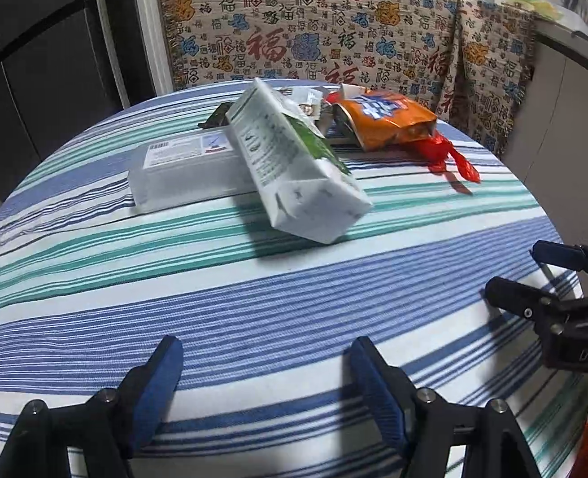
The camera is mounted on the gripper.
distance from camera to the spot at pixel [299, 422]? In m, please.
0.093 m.
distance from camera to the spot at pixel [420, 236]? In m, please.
0.170 m.
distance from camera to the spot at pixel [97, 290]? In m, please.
0.129 m.
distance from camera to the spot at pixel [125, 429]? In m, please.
0.054 m.
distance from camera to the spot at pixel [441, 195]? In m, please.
0.206 m.
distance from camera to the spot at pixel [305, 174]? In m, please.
0.130 m.
